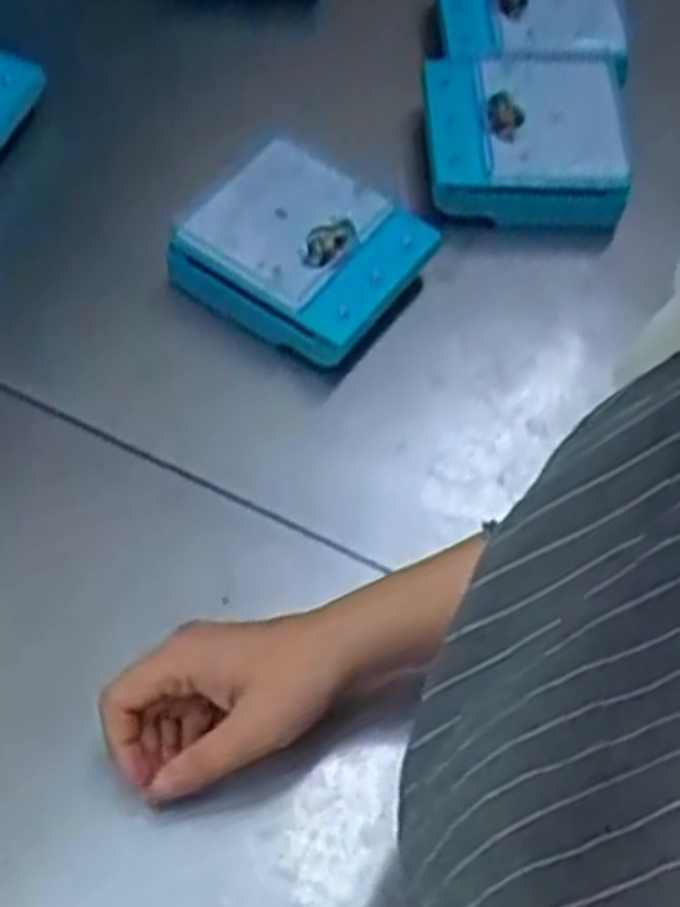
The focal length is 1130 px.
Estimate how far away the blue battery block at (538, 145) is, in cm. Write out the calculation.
Endpoints: (425, 145), (626, 145)
Physical size ≈ 11.7 cm
Size in pixels = 626 − 425 = 201 px
Depth = focal length × physical size ÷ size in pixels = 1130 × 11.7 ÷ 201 = 65.8 cm
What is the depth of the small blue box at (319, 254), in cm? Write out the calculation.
Endpoints: (202, 201), (387, 314)
Physical size ≈ 11.7 cm
Size in pixels = √((387 − 202)² + (314 − 201)²) = 217 px
Depth = focal length × physical size ÷ size in pixels = 1130 × 11.7 ÷ 217 = 60.9 cm
